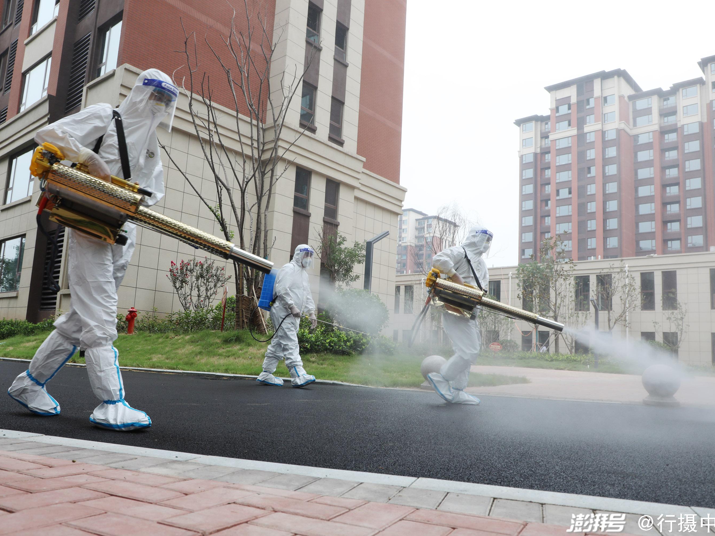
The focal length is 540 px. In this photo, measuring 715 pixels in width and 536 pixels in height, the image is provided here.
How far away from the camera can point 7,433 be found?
3.15 meters

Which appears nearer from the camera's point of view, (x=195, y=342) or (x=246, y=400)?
(x=246, y=400)

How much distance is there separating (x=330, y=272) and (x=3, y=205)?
12563 mm

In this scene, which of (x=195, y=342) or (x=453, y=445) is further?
(x=195, y=342)

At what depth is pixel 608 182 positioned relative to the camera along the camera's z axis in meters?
64.5

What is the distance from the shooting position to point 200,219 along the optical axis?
1696 centimetres

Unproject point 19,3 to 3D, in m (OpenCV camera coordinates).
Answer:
(-14.62, -11.43, 23.10)

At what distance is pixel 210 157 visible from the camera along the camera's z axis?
1454 centimetres

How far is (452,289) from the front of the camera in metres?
6.33

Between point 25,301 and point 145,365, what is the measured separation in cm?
913

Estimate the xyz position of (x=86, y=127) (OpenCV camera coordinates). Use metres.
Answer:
(-1.94, -1.01, 3.83)

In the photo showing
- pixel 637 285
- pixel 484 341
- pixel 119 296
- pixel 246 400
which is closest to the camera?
pixel 246 400

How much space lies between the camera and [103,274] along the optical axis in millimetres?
3835

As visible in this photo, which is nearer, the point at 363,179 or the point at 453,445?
the point at 453,445

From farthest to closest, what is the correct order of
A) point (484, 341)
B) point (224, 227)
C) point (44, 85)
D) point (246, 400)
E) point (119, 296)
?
point (484, 341) → point (44, 85) → point (119, 296) → point (224, 227) → point (246, 400)

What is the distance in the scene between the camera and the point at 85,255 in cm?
380

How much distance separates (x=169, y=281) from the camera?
1635 centimetres

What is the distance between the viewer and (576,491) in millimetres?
2541

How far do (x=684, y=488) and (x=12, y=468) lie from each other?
310cm

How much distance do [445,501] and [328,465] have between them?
0.86 meters

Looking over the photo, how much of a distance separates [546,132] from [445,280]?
239ft

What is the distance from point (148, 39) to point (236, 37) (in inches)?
112

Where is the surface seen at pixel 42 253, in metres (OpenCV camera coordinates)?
(-10.40, -0.48, 17.61)
